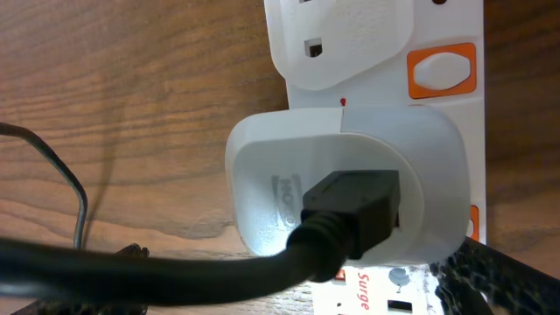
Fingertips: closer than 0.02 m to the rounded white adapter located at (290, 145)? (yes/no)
no

